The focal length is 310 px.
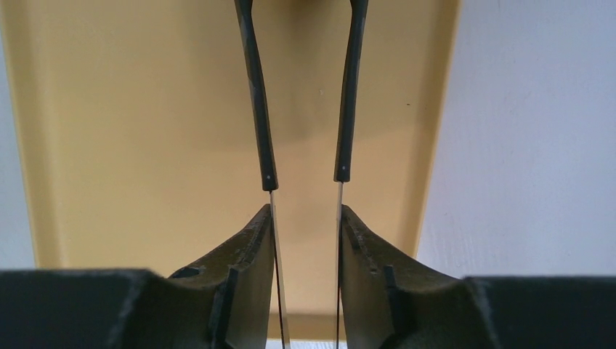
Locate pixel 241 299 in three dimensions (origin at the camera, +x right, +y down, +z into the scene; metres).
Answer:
(-0.016, 0.029, 0.072)

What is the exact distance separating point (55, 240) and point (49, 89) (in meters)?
0.088

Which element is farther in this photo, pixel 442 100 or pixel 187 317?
pixel 442 100

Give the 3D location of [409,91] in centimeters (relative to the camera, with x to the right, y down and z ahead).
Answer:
(5.5, -4.7, 17.6)

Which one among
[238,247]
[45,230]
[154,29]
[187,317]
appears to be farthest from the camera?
[45,230]

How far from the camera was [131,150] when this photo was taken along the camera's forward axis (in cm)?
17.5

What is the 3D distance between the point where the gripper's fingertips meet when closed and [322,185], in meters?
0.040

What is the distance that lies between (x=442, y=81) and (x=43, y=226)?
0.245m

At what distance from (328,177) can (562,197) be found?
0.506 feet

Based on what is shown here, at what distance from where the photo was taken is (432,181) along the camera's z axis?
191 mm

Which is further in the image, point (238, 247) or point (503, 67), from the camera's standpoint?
point (503, 67)

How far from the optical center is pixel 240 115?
0.570ft

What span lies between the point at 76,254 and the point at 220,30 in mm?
158

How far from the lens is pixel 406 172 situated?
18.8cm

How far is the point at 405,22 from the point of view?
166 millimetres

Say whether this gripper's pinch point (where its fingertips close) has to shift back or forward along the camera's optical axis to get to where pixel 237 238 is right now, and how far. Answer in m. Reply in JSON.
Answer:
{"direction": "back", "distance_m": 0.050}

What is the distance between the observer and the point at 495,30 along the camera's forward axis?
0.170 meters

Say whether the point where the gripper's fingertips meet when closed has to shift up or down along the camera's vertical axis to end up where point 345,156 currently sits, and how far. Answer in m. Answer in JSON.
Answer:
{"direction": "up", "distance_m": 0.024}

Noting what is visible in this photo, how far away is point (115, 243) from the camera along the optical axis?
189 mm

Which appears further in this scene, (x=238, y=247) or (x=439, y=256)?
(x=439, y=256)

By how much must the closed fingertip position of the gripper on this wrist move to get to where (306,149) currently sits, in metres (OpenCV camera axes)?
(-0.001, -0.031, 0.032)

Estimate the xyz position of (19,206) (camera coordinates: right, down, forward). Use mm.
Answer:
(-170, 18, 182)

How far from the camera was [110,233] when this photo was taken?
0.187 metres

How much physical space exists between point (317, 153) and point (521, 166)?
0.420 feet

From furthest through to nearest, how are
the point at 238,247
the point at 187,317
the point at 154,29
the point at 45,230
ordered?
the point at 45,230 > the point at 154,29 > the point at 238,247 > the point at 187,317

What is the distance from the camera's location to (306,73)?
0.558ft

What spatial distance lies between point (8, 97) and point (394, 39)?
210 mm
